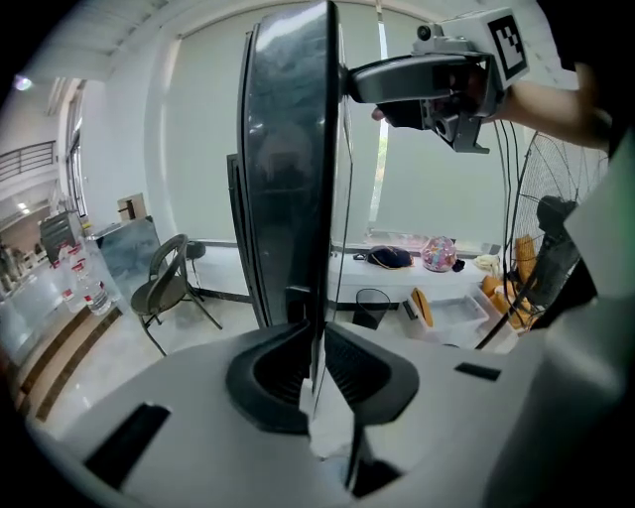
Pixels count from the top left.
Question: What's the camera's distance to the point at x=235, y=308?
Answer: ~1.090 m

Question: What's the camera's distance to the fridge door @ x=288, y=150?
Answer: ~0.072 m

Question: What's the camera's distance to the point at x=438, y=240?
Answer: ~0.942 m

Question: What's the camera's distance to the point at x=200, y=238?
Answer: ~1.137 m

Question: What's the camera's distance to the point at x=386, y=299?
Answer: ~0.955 m

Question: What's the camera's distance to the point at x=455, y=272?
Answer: ~0.967 m

